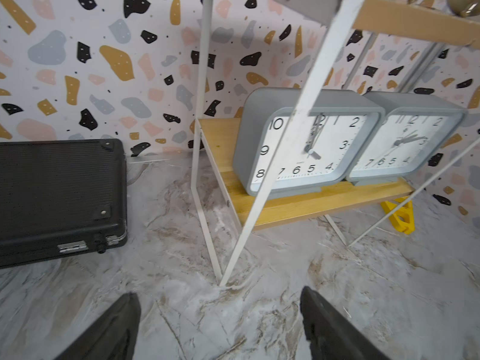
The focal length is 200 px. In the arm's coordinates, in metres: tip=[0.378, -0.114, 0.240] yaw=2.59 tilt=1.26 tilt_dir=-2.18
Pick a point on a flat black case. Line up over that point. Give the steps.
Flat black case: pixel (23, 193)
Where the gripper would land: below the picture
Error right in the picture ≈ -0.268 m
Error up in the picture ≈ 0.173 m
Picture right, in the arm's axes = (cos(yaw), sin(yaw)) = (cos(2.59), sin(2.59)) = (-0.852, 0.524)
Picture up, in the arm's axes = (-sin(yaw), cos(yaw)) = (-0.524, -0.852)
Move = error right × picture right + error up × picture up = -0.268 × (-0.852, 0.524) + 0.173 × (-0.524, -0.852) = (0.138, -0.288) m
New position = tip + move = (0.378, -0.114) + (0.138, -0.288) = (0.516, -0.402) m
Distance to move = √(0.138² + (-0.288)²) = 0.319 m
Lined up to begin with (within 0.02 m)? 0.319 ≥ 0.02, so no
